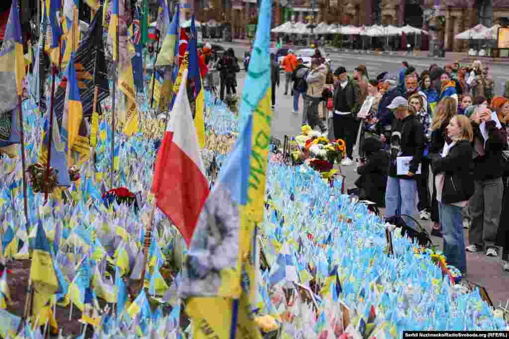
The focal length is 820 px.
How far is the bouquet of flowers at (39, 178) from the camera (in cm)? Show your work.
Opposite edges: (28, 178), (56, 178)
Real size: about 22.0 cm
Size in the image = 56 - 28 = 28 px
Depth = focal length * real size / size in the image = 820 * 22.0 / 28 = 644.3 cm
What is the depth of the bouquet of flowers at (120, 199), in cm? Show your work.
Opposite edges: (102, 196), (138, 203)
Real size: about 30.6 cm
Size in the image = sqrt((138 - 102)^2 + (203 - 196)^2) = 37 px
Depth = focal length * real size / size in the image = 820 * 30.6 / 37 = 678.2 cm
